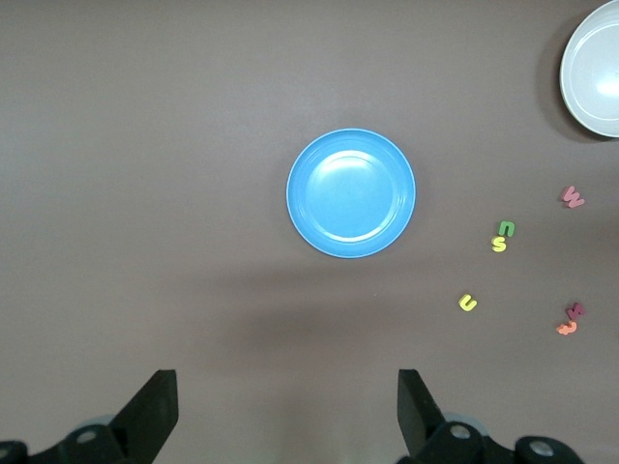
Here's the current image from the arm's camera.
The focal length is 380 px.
Please report the distance between the lens and the surface at 597,312.
A. 118 centimeters B. 63 centimeters
B
What's the range from the camera to the surface at 315,428?
A. 36 centimeters B. 66 centimeters
B
Find the difference in distance from the camera, the surface at 515,387 versus the surface at 71,40.
A. 9 centimeters B. 17 centimeters C. 32 centimeters D. 5 centimeters
A
